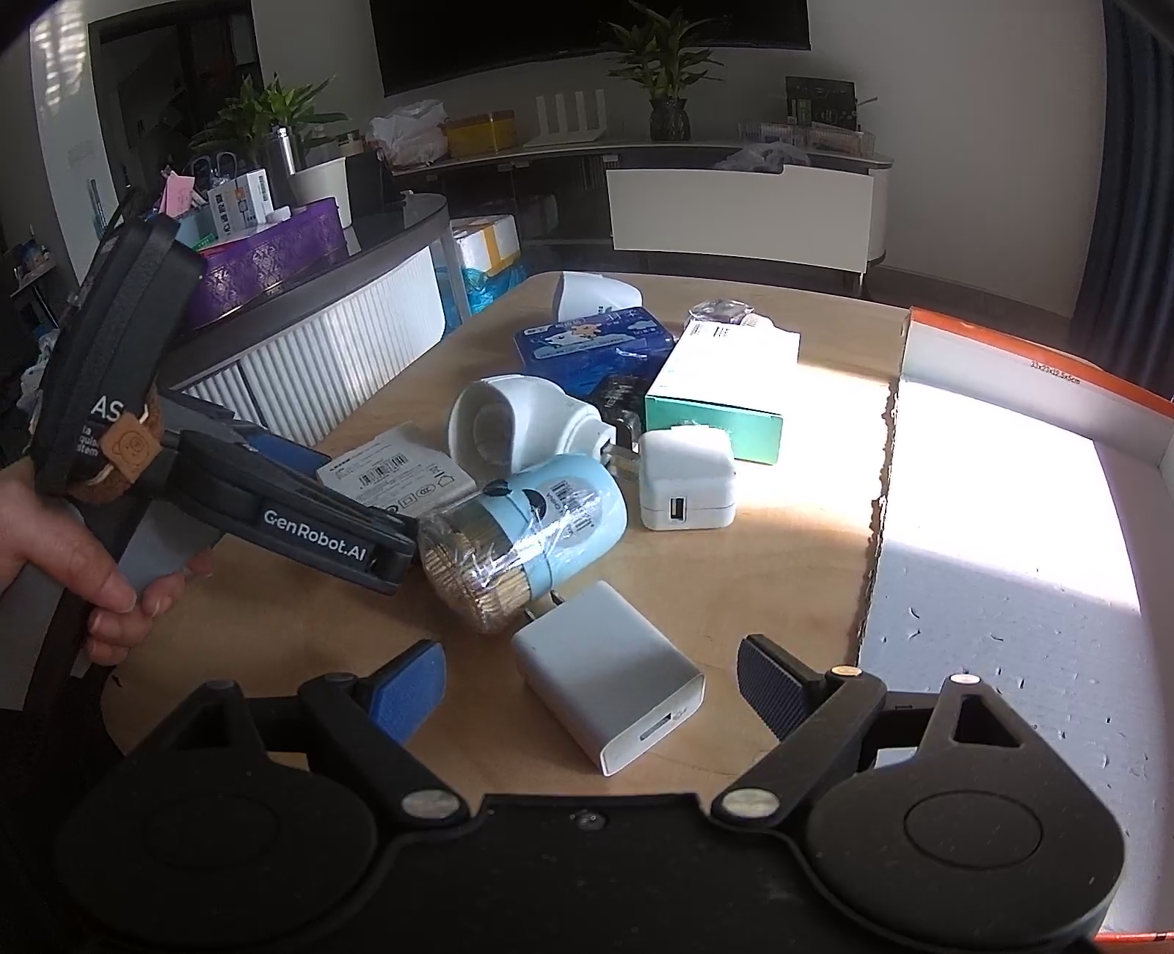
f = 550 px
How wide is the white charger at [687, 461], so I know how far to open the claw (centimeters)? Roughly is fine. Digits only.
4
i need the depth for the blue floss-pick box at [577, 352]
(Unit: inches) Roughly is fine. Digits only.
12
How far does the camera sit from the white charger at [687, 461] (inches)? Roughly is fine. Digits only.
9
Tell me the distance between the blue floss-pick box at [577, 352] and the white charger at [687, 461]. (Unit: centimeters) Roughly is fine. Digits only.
11
